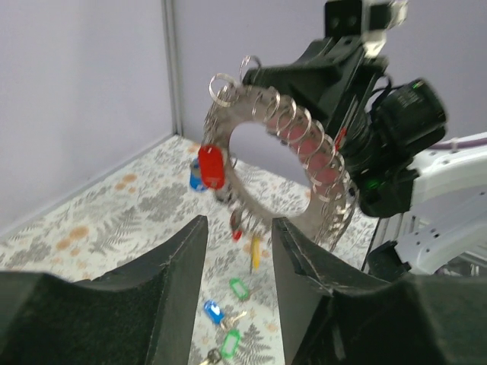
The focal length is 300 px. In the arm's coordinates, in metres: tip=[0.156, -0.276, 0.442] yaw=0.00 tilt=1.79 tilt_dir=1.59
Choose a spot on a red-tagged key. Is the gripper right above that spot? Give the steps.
Red-tagged key: pixel (210, 156)
Where the gripper would land: below the image
Gap right in the image: about -0.021 m
Gap up in the image: about 0.084 m
Image right, in the arm's axes = (cos(yaw), sin(yaw)) = (cos(0.00), sin(0.00)) = (1.000, 0.000)
Image up, in the arm's axes = (-sin(yaw), cos(yaw)) = (0.000, 1.000)
Move = gap right * image right + gap up * image up = -0.021 * (1.000, 0.000) + 0.084 * (0.000, 1.000) = (-0.021, 0.084) m
Target = tip + move = (0.156, -0.276) + (-0.021, 0.084) = (0.135, -0.192) m
Distance to move = sqrt((-0.021)^2 + 0.084^2) = 0.087 m
Lined up (within 0.02 m)? 0.087 >= 0.02, so no
